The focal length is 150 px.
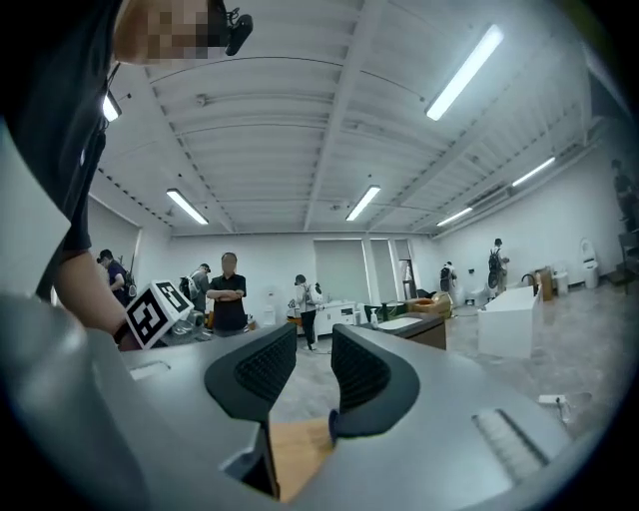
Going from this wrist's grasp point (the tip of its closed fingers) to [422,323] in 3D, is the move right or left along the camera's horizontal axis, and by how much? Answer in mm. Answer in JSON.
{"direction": "right", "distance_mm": 859}

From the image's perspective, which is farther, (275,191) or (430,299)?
(430,299)

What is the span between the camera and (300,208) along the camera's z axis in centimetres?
312.1

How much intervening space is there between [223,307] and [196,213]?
1.820 metres

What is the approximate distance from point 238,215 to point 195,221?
1193 mm

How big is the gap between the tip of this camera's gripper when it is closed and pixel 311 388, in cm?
190.4

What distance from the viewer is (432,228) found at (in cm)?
422.4

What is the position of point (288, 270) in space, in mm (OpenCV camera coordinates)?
(-771, 500, 3623)

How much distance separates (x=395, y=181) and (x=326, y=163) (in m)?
1.454

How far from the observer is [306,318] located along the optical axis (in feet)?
8.550

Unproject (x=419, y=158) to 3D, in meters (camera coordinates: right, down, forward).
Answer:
(1.539, -1.420, 1.841)

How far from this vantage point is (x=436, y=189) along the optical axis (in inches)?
101.35

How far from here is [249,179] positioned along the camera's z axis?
2.094 meters

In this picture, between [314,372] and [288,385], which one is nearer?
[288,385]

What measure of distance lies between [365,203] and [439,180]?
1618mm

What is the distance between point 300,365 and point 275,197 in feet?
9.329

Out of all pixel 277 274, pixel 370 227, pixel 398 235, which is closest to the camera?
pixel 277 274

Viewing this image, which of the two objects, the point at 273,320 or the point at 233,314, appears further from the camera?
the point at 273,320

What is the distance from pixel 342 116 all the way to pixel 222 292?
6.993 feet

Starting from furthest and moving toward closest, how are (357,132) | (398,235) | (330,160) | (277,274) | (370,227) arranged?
(398,235), (370,227), (277,274), (330,160), (357,132)

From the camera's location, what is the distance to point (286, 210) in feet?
10.327

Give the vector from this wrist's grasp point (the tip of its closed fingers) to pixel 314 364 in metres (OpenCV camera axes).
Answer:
(-0.073, 1.627, 1.792)

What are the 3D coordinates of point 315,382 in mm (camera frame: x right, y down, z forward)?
(-52, 1552, 1429)

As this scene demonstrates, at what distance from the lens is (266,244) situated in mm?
3691

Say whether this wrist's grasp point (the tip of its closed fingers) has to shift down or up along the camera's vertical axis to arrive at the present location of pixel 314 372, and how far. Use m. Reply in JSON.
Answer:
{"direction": "down", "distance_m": 1.568}

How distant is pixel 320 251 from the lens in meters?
4.010

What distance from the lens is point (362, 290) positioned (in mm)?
3960
